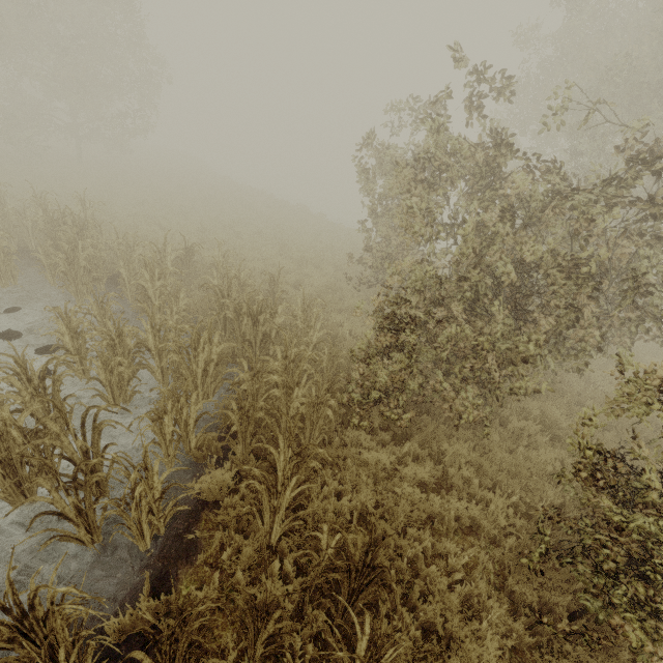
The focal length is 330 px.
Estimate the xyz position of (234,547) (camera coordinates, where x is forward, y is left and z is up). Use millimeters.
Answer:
(4121, 1204, -2685)

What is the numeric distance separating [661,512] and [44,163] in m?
30.2

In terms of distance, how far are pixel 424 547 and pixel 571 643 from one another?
1.84m

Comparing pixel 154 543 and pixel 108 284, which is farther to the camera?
pixel 108 284

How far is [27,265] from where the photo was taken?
10008mm

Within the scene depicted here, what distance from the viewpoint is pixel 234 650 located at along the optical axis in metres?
3.44

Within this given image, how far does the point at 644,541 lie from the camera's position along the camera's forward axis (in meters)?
3.16

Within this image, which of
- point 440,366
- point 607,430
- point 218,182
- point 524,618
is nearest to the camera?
point 524,618

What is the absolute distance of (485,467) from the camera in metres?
5.66

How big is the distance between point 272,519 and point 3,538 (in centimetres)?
330

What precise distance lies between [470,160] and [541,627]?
701cm

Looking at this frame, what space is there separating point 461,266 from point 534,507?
424 cm

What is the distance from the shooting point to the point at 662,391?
9.93 ft

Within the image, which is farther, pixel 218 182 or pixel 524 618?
pixel 218 182

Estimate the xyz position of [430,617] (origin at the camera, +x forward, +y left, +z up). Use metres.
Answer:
(3.71, -1.11, -3.21)

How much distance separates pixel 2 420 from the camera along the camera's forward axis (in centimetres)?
378

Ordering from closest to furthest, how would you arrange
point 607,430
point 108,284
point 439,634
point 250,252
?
1. point 439,634
2. point 607,430
3. point 108,284
4. point 250,252

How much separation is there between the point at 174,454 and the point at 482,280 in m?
5.60

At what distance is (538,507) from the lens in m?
5.27

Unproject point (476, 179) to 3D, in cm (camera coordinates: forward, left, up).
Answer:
(621, -271, 284)

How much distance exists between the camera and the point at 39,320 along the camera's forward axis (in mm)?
7883

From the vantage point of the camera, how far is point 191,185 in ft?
77.9

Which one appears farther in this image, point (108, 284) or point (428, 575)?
point (108, 284)
